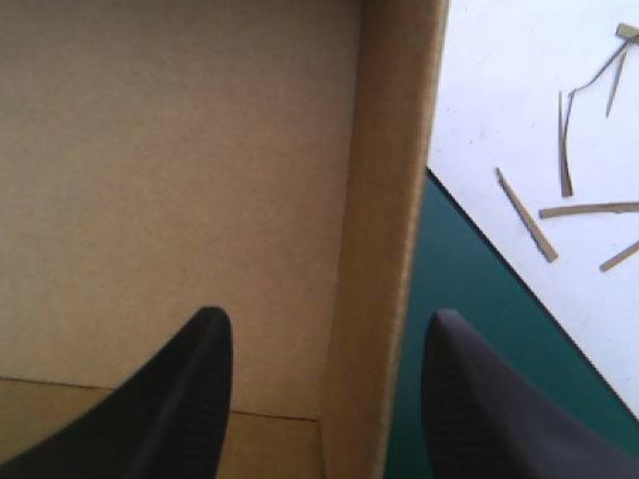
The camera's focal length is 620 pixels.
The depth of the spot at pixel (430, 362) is 11.6cm.
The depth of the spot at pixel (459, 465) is 10.0cm.
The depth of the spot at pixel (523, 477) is 7.1cm.
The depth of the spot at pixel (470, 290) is 28.0cm.
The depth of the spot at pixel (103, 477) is 6.8cm.
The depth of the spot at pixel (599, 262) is 28.2cm.
